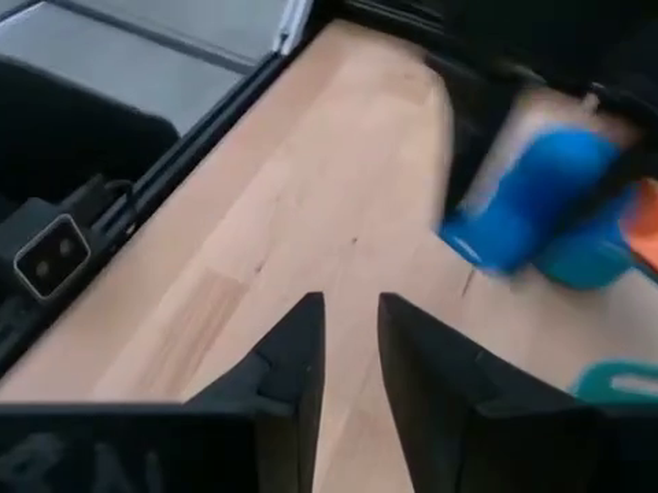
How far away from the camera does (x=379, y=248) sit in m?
0.334

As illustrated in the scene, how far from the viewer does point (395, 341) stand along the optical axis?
0.097 meters

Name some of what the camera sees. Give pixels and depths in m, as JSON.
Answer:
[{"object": "table", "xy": [395, 206], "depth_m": 0.361}]

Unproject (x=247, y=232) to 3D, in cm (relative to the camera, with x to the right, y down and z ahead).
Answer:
(-6.1, -1.1, 32.9)

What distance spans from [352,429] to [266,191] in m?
0.192

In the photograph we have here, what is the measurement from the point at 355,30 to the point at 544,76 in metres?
0.409

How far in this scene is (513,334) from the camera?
11.98 inches

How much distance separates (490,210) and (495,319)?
0.524 ft

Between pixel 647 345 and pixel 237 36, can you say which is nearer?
pixel 647 345

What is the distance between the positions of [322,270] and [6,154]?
1.422 feet

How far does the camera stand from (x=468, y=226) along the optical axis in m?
0.180

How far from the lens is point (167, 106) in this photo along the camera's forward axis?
5.051 ft

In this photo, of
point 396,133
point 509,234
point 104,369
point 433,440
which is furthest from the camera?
point 396,133

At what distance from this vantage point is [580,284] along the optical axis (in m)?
0.327

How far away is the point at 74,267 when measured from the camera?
0.273m

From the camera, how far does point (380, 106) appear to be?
43.6 cm

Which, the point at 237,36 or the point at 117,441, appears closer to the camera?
the point at 117,441

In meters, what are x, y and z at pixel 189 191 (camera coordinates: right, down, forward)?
(-0.111, -0.044, 0.346)
